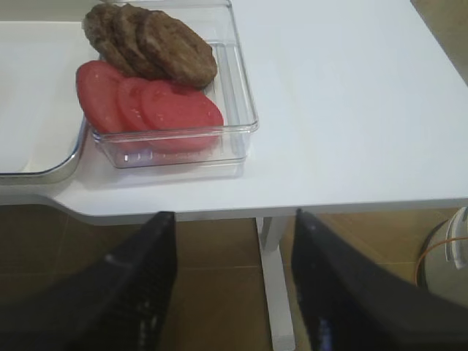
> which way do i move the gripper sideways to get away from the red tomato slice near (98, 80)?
right
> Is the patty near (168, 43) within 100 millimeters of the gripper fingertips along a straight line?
No.
